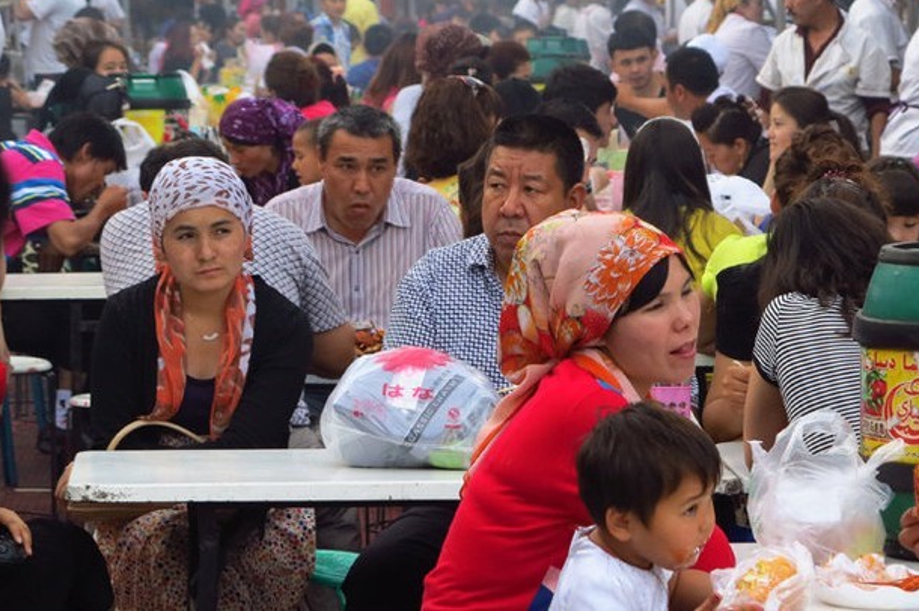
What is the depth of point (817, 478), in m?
3.672
